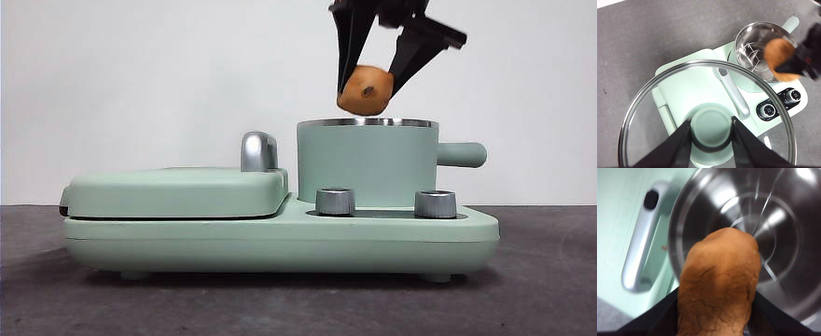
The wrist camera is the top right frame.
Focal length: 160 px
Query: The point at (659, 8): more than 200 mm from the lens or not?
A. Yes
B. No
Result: A
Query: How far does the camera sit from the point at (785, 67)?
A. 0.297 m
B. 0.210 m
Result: A
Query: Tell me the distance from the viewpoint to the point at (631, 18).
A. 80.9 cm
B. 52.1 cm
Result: B
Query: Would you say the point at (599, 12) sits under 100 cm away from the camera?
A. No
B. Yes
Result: B
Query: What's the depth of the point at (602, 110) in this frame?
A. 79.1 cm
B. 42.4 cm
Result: B
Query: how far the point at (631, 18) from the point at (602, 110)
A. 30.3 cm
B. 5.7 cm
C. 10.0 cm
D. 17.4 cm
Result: A
